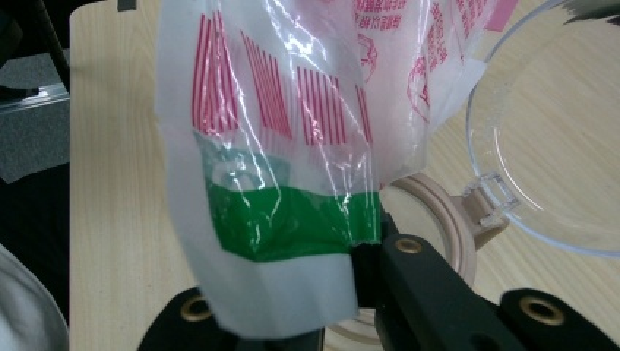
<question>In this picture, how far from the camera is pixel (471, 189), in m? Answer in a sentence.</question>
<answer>The distance between the lens and pixel (471, 189) is 0.139 metres.</answer>
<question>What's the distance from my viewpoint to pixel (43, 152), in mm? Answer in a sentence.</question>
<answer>The distance from the camera to pixel (43, 152) is 1060 millimetres.</answer>
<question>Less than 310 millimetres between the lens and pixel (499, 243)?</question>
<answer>yep</answer>
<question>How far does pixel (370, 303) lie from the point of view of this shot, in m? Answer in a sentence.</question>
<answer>The camera sees pixel (370, 303) at a depth of 0.077 metres.</answer>
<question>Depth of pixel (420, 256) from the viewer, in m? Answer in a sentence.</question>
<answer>In this image, the depth of pixel (420, 256) is roughly 0.069 metres.</answer>
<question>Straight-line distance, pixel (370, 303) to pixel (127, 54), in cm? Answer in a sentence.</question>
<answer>The estimated distance from pixel (127, 54) to pixel (370, 303) is 36.9 centimetres.</answer>
